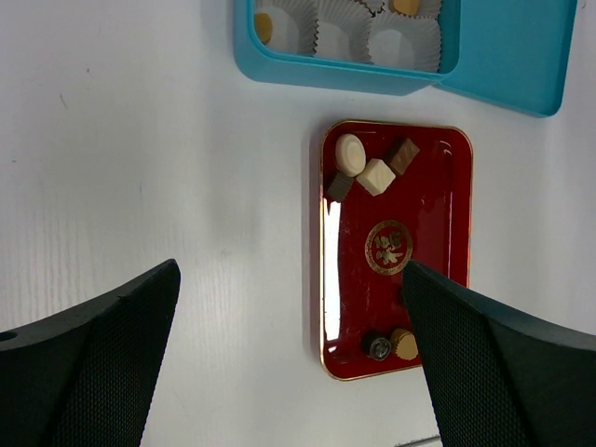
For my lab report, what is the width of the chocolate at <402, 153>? ~2.2 cm
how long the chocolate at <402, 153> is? ~3.3 cm
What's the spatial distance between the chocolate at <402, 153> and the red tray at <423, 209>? ~6.7 cm
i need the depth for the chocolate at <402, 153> ~34.2 cm
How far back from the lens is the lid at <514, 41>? ~39.7 cm
